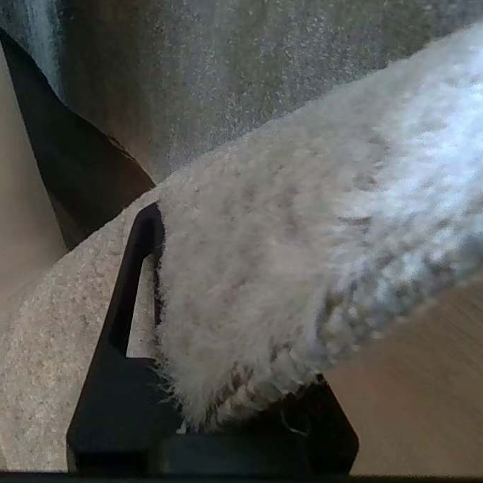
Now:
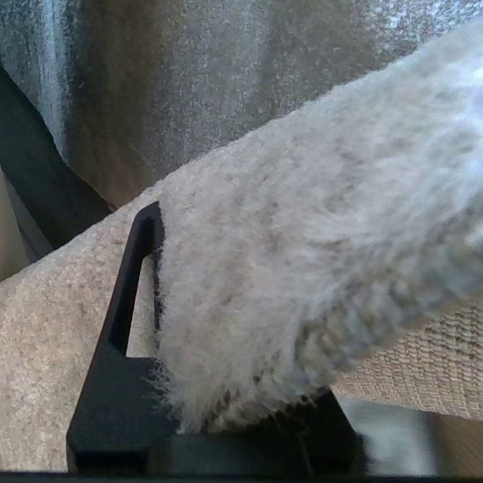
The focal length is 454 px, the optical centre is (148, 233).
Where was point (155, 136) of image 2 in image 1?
[157, 48]
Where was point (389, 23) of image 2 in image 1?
out of view
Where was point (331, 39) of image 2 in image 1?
out of view
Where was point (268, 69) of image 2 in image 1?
out of view
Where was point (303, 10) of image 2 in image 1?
out of view
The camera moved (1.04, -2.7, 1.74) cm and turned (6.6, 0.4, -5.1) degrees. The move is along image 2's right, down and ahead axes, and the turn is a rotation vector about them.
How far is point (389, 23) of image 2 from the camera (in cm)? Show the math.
Same point in image 1: out of view, so can't triangulate
Estimated depth ≈ 16.4 cm
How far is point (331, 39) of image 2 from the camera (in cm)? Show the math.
Same point in image 1: out of view, so can't triangulate
Estimated depth ≈ 18.7 cm
